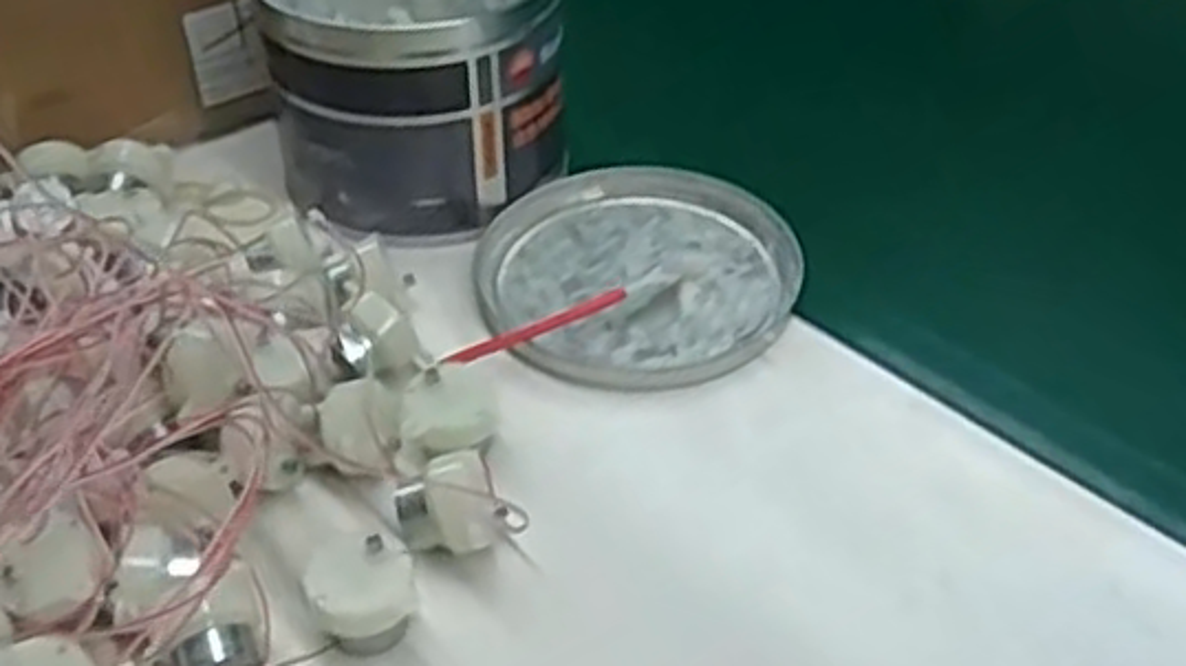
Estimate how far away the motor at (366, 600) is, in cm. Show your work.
Edge pixels: (359, 533), (359, 654)
True size ≈ 3.7 cm
Size in pixels = 654 - 533 = 121 px
Focal length ≈ 1260 px
Depth = focal length * true size / size in pixels = 1260 * 3.7 / 121 = 38.5 cm
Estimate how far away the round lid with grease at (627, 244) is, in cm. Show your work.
Edge pixels: (471, 272), (805, 272)
True size ≈ 13.8 cm
Size in pixels = 805 - 471 = 334 px
Depth = focal length * true size / size in pixels = 1260 * 13.8 / 334 = 52.1 cm
